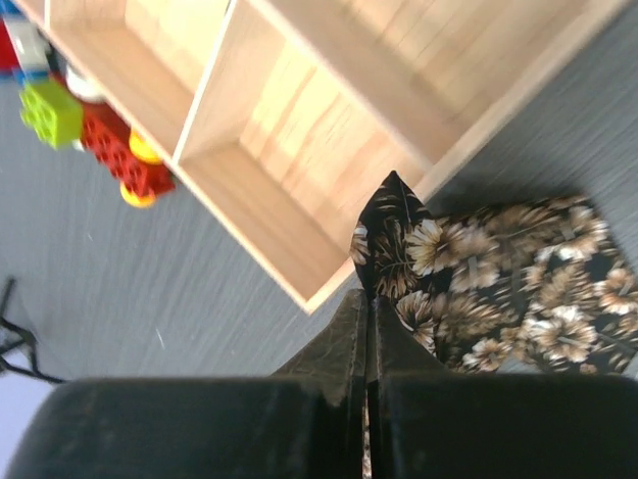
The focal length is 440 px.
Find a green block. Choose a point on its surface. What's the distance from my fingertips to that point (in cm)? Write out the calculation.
Where the fingertips would meet: at (368, 304), depth ≈ 14.9 cm
Green block: at (50, 112), depth ≈ 28.8 cm
Forward = object depth - fingertip depth = 28.8 - 14.9 = 13.9 cm
Right of the fingertips ≈ -21.3 cm
Down from the fingertips ≈ -10.9 cm
Straight-line distance = √(forward² + right² + down²) = √(13.9² + (-21.3)² + (-10.9)²) = 27.7 cm
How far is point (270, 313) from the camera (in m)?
0.343
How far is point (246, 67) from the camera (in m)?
0.220
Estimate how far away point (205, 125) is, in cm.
23.3
